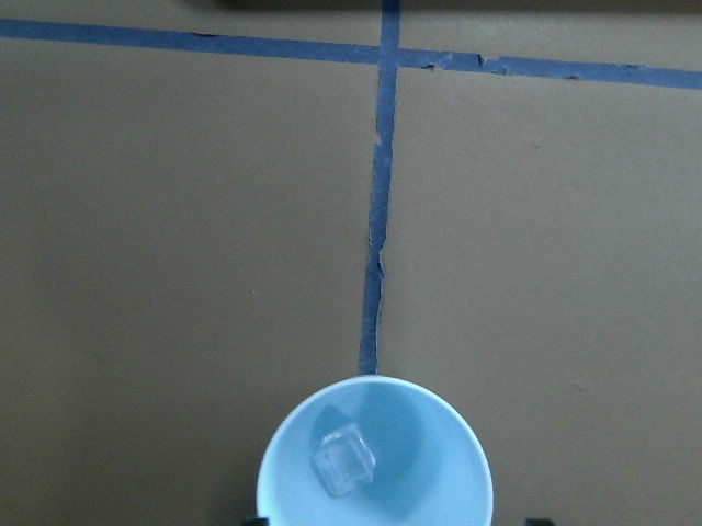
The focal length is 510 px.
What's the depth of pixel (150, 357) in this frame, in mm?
249 mm
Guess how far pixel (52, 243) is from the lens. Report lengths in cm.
25 cm
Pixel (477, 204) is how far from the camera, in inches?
10 in
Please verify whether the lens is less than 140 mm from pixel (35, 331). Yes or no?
No
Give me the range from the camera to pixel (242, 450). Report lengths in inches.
10 in
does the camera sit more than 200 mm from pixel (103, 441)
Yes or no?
Yes
